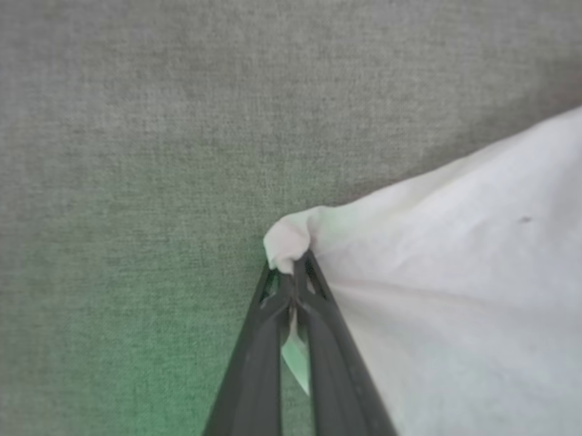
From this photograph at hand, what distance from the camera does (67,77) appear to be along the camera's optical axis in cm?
8.7

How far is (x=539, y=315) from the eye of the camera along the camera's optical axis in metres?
0.096

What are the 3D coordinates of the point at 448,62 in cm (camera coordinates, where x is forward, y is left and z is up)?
(9.4, -5.2, 5.1)

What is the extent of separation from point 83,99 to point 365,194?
0.091m

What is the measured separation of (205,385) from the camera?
9.4 cm

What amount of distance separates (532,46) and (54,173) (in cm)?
16.2

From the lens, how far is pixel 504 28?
0.311ft

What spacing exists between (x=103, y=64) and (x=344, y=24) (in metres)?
0.076

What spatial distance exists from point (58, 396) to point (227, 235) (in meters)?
0.075

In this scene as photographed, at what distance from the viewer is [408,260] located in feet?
0.307

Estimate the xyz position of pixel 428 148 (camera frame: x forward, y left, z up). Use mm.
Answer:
(95, -45, 22)

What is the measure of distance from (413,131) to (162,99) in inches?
3.13

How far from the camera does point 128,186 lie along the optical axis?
0.090m

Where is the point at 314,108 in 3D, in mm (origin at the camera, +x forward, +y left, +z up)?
(92, -7, 34)

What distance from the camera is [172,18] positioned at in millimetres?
88

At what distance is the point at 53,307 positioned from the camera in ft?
0.297

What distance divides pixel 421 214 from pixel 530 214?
1.48 inches

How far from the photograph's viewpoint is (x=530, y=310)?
9.6 centimetres
